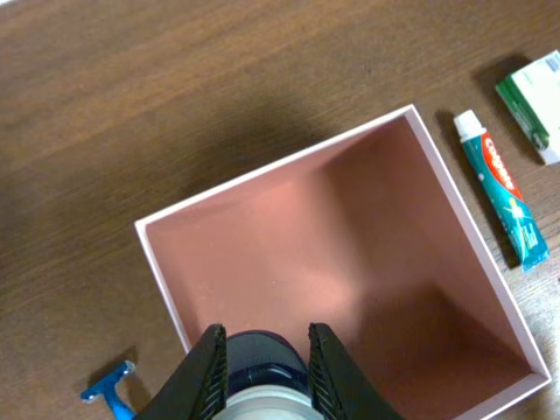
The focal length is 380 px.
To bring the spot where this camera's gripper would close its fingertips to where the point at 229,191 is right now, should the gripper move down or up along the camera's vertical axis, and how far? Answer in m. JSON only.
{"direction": "up", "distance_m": 0.046}

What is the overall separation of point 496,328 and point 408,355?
0.271 ft

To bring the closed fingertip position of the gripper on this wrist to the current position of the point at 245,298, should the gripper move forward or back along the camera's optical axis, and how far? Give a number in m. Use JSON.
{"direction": "forward", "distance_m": 0.217}

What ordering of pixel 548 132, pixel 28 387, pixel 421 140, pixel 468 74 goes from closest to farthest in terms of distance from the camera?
pixel 421 140 < pixel 28 387 < pixel 548 132 < pixel 468 74

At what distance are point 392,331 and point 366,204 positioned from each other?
0.11 meters

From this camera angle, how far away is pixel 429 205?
0.907ft

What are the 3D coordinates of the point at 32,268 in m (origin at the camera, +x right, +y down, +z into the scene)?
(-0.202, 0.048, 0.302)

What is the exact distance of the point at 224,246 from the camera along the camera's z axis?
1.036ft

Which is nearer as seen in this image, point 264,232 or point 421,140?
point 421,140

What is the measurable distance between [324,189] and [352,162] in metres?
0.04

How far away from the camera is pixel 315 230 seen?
324 millimetres

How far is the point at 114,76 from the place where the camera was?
0.33 m

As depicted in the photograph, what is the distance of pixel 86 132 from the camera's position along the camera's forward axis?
1.055 ft

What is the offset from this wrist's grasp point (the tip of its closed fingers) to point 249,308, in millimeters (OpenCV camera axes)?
(-23, 47, 215)

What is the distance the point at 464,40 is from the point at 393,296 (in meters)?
0.25

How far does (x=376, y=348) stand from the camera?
1.029 feet

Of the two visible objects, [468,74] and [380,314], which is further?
[468,74]

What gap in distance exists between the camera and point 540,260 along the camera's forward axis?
1.073 ft

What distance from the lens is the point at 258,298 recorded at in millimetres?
312

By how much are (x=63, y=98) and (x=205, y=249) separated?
0.18m

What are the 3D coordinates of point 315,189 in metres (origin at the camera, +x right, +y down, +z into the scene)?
(0.030, -0.017, 0.328)

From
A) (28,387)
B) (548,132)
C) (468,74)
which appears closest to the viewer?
(28,387)

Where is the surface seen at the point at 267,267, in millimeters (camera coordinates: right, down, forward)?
(-10, 48, 317)

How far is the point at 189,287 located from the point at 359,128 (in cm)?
18.1

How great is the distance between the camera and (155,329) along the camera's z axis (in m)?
0.30

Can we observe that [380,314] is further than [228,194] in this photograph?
Yes

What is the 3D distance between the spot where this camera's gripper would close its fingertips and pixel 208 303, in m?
0.22
